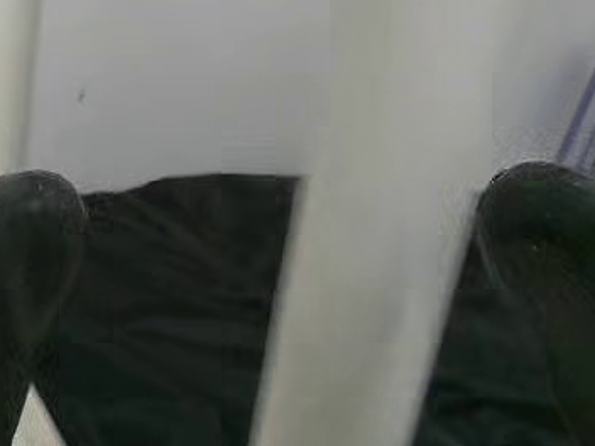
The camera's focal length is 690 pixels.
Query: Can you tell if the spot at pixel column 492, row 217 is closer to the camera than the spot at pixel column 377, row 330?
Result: yep
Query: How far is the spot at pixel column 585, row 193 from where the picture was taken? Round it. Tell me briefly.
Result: Looks like 0.09 metres.
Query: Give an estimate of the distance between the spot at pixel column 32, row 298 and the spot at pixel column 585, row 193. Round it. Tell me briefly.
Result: Around 0.07 metres.
